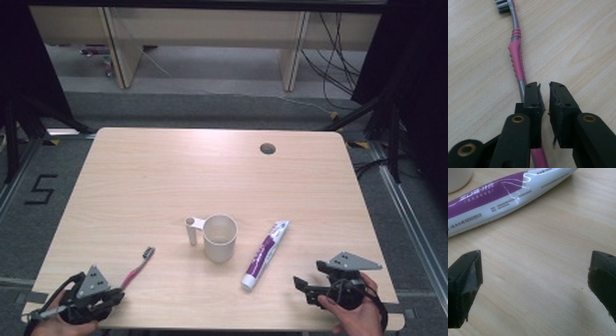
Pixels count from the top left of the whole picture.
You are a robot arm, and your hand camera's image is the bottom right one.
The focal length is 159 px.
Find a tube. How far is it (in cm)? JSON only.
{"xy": [487, 196], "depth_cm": 15.8}
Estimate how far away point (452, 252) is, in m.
0.16
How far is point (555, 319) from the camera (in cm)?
11.6
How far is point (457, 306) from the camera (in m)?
0.07
